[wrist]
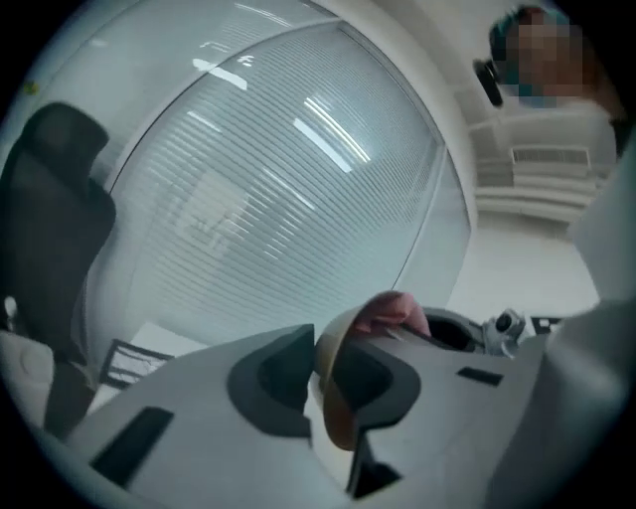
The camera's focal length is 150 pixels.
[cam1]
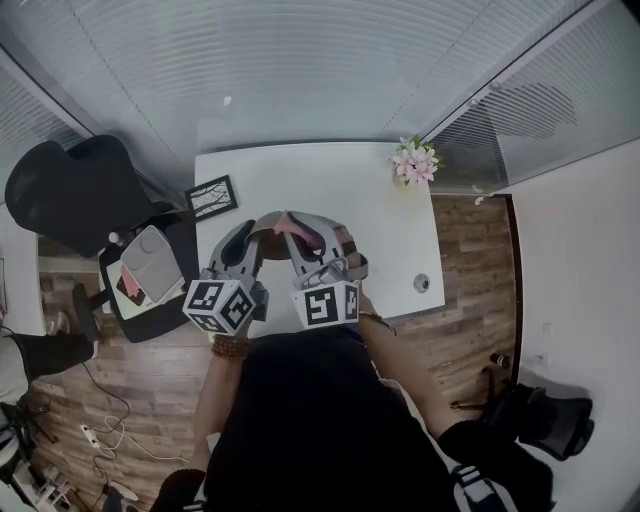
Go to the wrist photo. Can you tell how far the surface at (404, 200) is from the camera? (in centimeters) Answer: 61.1
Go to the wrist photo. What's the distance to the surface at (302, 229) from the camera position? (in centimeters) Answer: 44.0
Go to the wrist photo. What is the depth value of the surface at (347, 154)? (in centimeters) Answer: 45.2
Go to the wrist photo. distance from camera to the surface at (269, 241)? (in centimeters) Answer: 40.7
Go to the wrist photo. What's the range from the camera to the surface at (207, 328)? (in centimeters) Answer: 36.1
